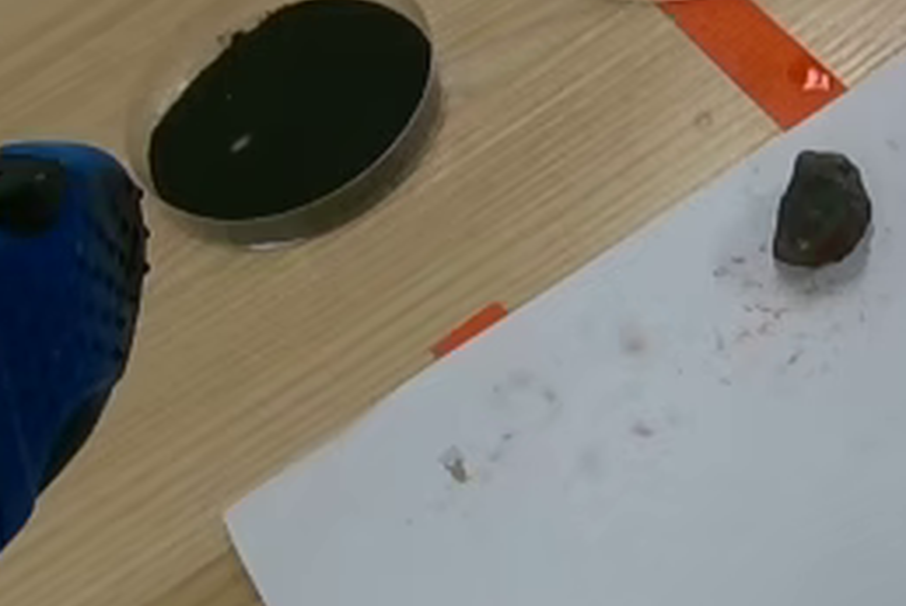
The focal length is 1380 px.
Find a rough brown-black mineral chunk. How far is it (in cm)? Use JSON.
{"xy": [823, 225], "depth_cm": 30.9}
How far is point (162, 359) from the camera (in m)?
0.345
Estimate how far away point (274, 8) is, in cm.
40.4
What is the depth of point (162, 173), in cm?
37.7
